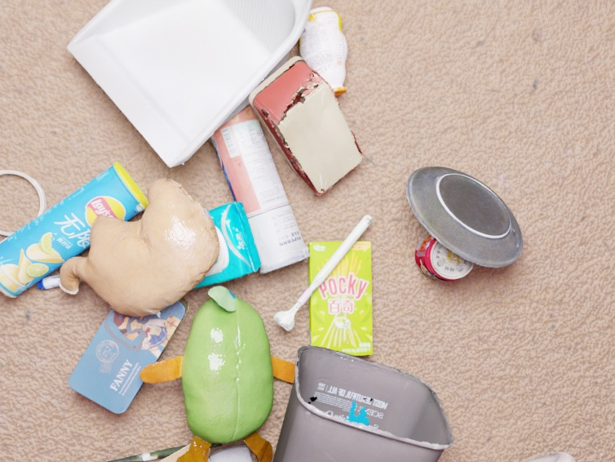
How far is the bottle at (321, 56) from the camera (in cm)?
98.3
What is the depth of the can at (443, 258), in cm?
100.2
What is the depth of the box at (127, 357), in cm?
98.4
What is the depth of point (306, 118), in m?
0.89
